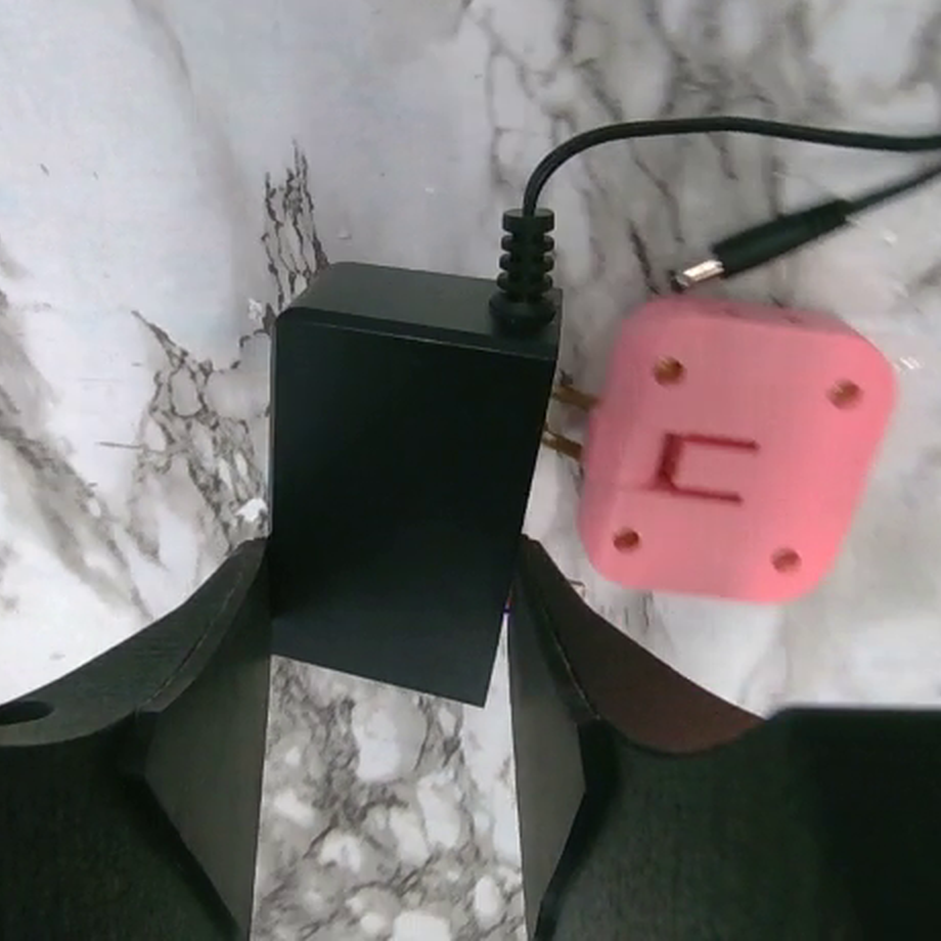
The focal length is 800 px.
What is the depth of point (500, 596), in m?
0.14
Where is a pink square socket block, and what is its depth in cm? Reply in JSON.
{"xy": [733, 453], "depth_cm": 16.8}
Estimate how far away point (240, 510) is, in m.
0.22
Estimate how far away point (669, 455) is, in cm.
17.3
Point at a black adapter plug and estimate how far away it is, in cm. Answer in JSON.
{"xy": [397, 463], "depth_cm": 13.4}
